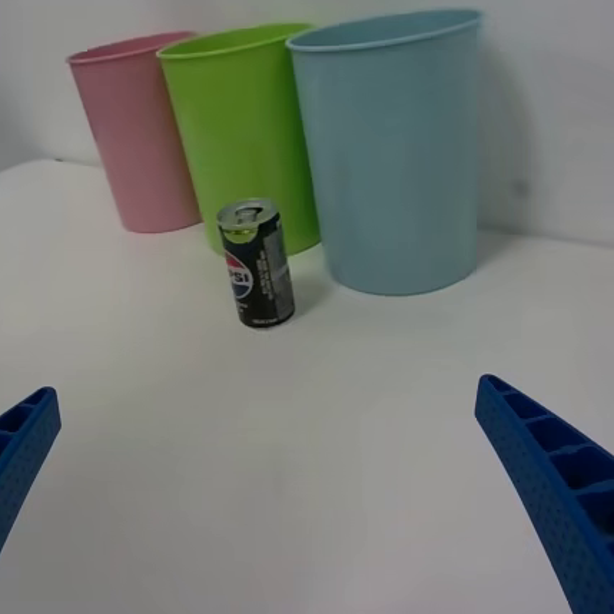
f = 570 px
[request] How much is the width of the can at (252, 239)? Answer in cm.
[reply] Somewhere near 4.9 cm.
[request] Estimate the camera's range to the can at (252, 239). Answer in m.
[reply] I'd estimate 0.450 m.
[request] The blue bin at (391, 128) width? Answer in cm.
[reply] 14.0 cm or so.
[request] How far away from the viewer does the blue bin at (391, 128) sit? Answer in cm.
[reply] 43.7 cm from the camera.
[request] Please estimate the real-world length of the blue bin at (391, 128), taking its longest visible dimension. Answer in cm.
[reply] Probably 26.6 cm.
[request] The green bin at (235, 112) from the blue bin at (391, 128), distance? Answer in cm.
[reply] Straight line: 16.5 cm.
